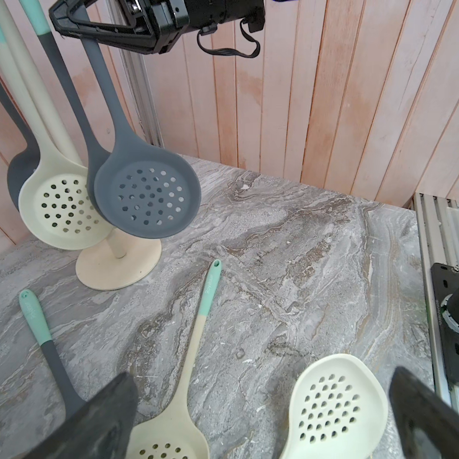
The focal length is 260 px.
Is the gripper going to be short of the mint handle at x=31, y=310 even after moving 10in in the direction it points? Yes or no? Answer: No
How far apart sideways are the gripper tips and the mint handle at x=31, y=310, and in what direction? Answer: Just about 13.0in to the left.
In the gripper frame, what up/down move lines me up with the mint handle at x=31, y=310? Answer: Go 6.6in down.
